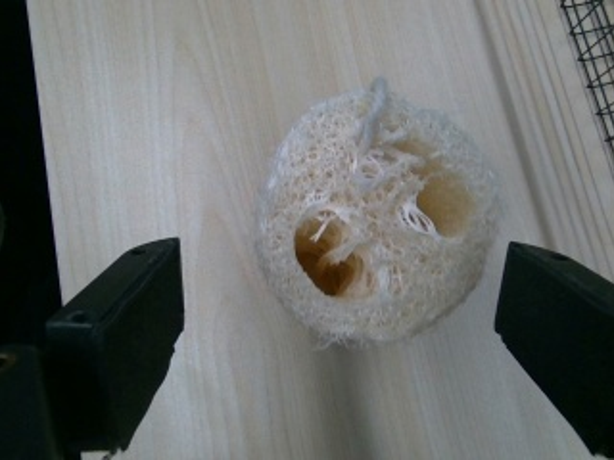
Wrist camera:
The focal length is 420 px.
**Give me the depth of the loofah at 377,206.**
9.9 cm

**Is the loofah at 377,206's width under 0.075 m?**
Yes

